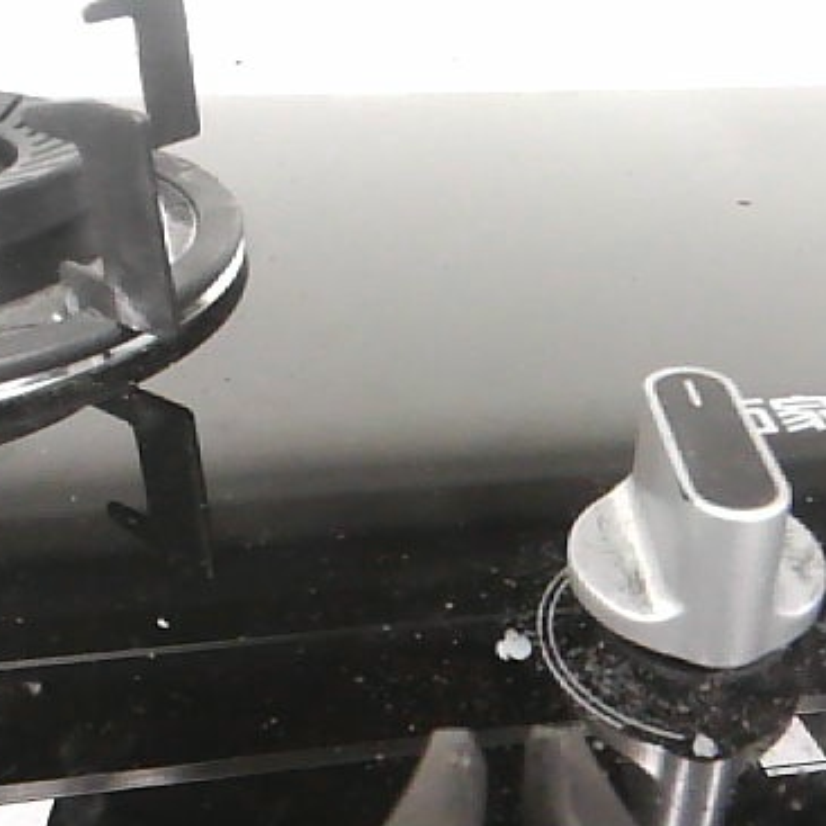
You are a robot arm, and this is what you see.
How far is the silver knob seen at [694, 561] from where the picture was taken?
It's 163 millimetres away.
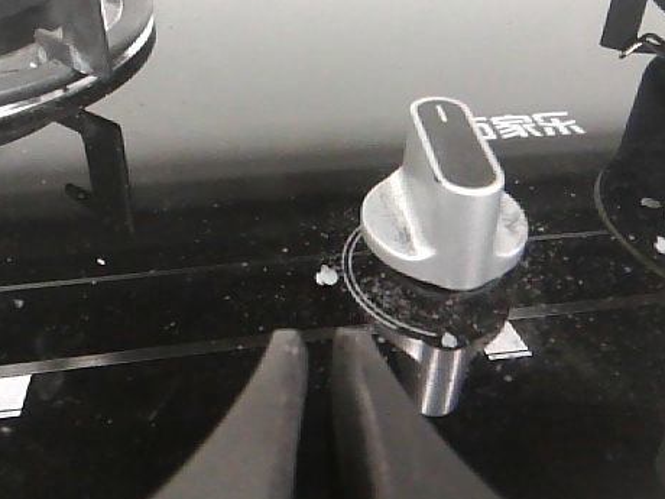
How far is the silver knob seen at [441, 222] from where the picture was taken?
It's 163 millimetres away.
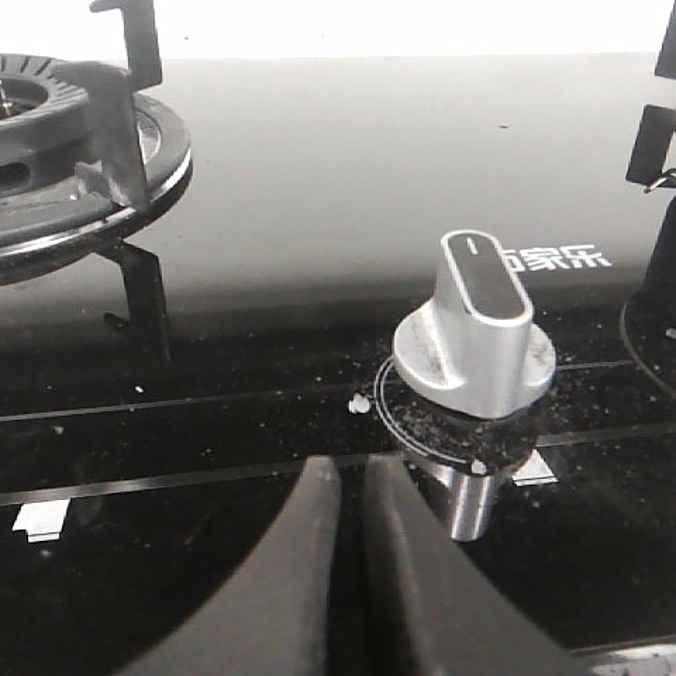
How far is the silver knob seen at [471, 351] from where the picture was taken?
It's 162 millimetres away.
